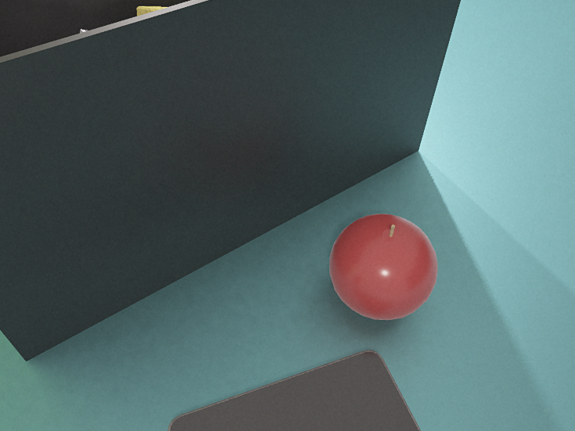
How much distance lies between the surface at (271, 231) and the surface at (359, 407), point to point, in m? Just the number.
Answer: 0.170
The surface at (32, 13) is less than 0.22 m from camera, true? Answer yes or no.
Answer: no
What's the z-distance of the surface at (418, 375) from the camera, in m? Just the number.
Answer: 0.364
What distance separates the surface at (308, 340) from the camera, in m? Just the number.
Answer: 0.380
